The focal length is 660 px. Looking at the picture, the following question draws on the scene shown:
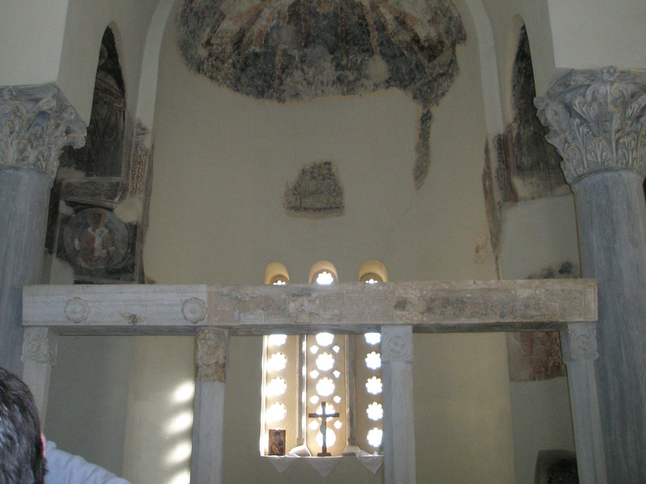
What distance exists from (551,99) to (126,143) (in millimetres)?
6236

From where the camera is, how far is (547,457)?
8798 millimetres

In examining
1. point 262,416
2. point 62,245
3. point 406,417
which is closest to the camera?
point 406,417

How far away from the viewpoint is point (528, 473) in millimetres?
8974

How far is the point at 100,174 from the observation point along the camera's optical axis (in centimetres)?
991

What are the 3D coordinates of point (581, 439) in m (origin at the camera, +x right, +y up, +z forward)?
(2.57, -1.97, 6.56)

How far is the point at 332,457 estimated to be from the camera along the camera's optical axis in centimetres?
1071

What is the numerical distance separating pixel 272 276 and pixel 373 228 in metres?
2.07

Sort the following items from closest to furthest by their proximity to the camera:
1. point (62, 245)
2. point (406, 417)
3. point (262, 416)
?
1. point (406, 417)
2. point (62, 245)
3. point (262, 416)

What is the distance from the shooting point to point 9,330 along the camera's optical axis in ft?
22.7

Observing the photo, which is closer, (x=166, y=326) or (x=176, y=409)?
(x=166, y=326)

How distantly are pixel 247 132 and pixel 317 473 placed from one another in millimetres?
6223

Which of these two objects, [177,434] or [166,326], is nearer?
[166,326]

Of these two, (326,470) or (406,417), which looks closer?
(406,417)

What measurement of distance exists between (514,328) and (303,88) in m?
7.14

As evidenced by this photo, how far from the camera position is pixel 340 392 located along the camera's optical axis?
11.7 metres

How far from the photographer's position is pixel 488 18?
35.4ft

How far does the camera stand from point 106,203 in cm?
989

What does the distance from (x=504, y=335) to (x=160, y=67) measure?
7.04 meters

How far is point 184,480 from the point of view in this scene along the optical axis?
10.2m

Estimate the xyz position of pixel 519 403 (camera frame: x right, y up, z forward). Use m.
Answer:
(2.76, -2.27, 9.27)

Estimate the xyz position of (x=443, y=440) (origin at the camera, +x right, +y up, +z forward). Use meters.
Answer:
(1.93, -3.17, 10.52)

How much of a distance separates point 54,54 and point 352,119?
636 cm
